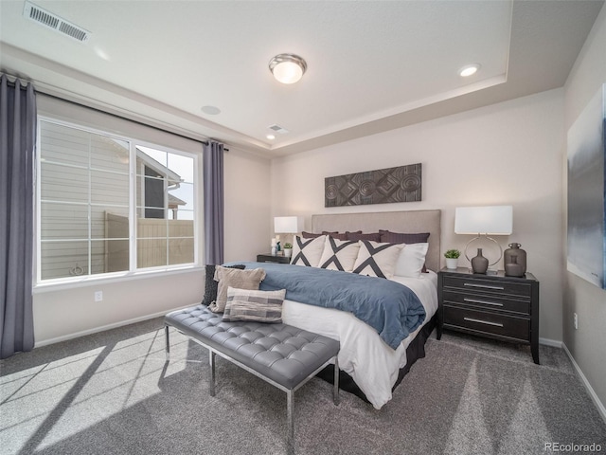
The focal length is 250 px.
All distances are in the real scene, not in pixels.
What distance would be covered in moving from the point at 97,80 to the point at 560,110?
4556mm

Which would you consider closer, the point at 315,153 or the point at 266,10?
the point at 266,10

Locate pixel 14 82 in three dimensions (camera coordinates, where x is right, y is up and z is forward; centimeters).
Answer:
(-264, 132, 232)

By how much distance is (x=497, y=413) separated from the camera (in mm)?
1604

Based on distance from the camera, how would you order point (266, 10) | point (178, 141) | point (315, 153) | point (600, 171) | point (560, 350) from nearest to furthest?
point (600, 171)
point (266, 10)
point (560, 350)
point (178, 141)
point (315, 153)

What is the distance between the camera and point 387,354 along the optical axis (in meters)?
1.70

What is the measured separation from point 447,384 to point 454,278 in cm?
106

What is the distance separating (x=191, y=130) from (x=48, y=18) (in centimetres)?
184

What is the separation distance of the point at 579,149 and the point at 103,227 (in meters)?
4.55

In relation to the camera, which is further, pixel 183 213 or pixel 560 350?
pixel 183 213

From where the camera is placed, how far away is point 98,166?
303 centimetres

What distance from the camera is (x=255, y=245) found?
185 inches

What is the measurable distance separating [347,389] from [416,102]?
2986 mm

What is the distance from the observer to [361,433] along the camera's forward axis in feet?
4.77

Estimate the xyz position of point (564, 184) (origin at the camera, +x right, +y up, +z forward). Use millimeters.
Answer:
(2500, 411, 2424)

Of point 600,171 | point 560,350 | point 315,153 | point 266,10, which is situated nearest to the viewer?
point 600,171

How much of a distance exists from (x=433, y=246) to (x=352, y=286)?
1.73 metres

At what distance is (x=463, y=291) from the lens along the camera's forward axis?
101 inches

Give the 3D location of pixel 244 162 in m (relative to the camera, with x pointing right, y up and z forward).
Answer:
(-1.03, 1.15, 4.51)

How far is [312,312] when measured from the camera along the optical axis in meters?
1.97

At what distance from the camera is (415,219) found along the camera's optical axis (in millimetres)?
3266

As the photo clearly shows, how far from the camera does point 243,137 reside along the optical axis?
156 inches

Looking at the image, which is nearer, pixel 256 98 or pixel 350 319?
pixel 350 319
